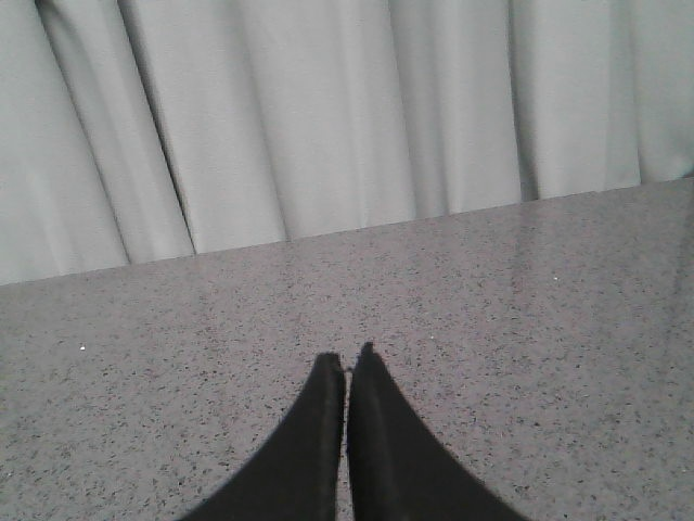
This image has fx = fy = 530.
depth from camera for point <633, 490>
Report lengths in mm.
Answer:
262 mm
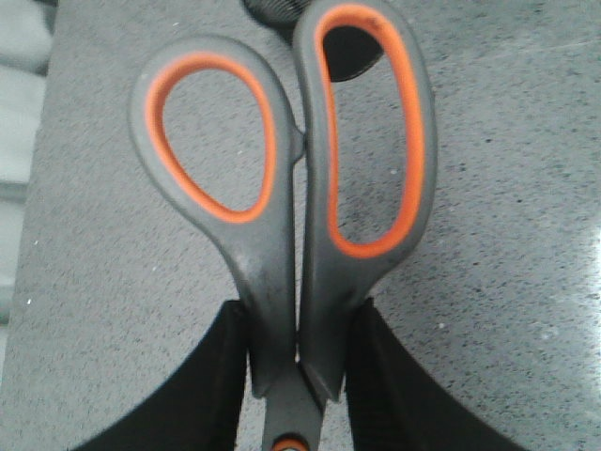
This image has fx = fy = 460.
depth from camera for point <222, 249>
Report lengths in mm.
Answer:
112 mm
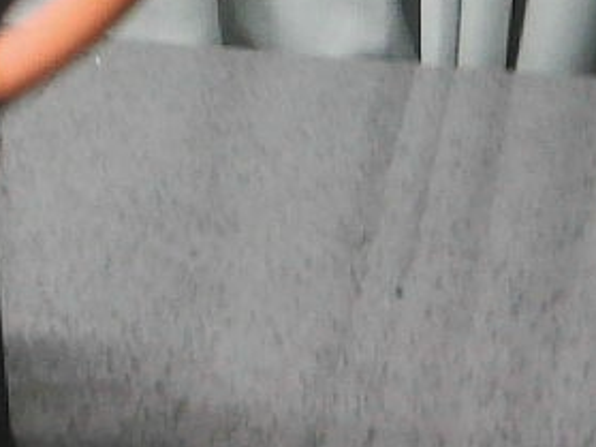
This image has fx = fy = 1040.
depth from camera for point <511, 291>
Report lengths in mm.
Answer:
366 mm
